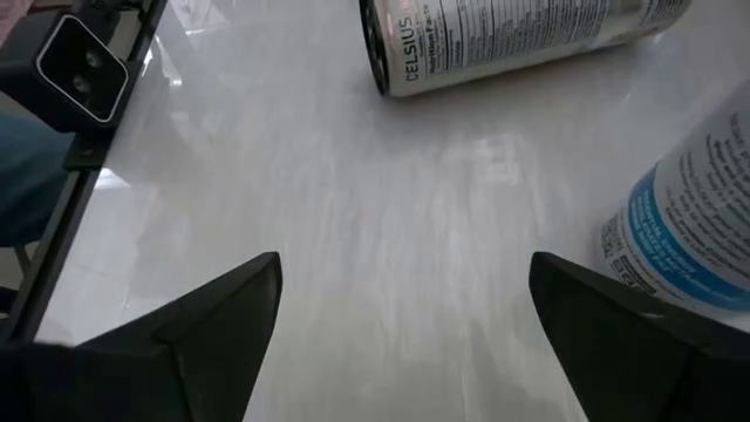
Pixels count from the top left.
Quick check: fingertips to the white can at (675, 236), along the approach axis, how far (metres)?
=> Approximately 0.011 metres.
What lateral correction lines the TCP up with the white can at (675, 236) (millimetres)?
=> 83 millimetres right, approximately.
